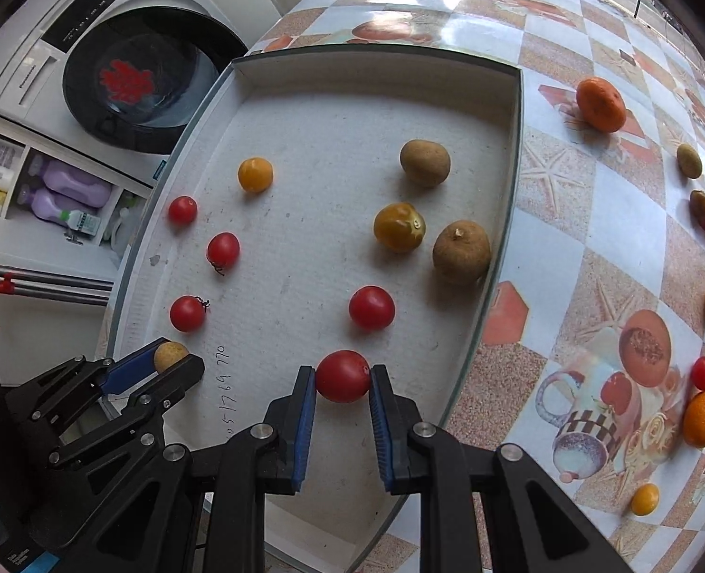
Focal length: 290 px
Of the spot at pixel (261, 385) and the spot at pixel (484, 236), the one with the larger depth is the spot at pixel (261, 385).
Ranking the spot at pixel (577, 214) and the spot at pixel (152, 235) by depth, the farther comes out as the spot at pixel (152, 235).
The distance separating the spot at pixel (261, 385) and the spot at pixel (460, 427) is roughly 10.7 centimetres.
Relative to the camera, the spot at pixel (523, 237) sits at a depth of 13.0 centimetres.
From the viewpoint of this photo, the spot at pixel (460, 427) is 12.4 centimetres away.
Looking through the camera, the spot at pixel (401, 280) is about 13.9 centimetres away.
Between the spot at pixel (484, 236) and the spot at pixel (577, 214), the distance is 7.2 centimetres.
